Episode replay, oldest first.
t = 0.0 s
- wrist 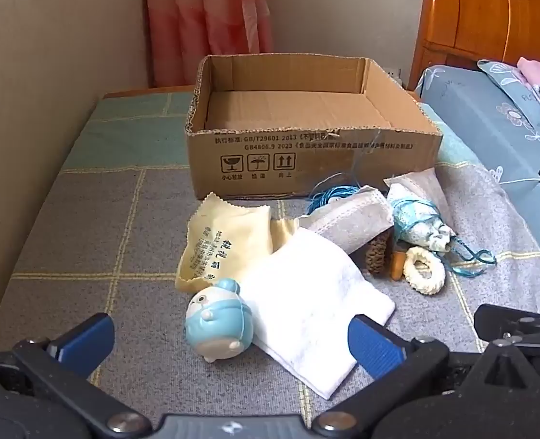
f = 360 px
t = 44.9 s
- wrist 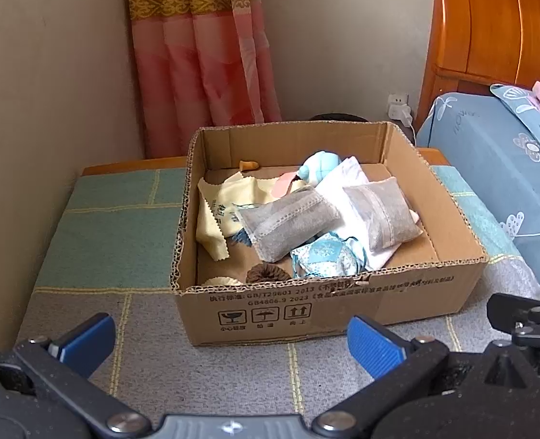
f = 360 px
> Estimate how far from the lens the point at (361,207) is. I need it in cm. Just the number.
34.9
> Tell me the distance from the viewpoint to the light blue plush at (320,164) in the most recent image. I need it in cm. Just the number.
38.8
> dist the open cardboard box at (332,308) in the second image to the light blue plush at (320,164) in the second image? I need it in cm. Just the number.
17.9
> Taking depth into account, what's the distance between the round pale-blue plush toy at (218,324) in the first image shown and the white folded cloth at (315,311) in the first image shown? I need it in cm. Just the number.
7.5
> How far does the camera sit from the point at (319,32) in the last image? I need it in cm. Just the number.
110.3
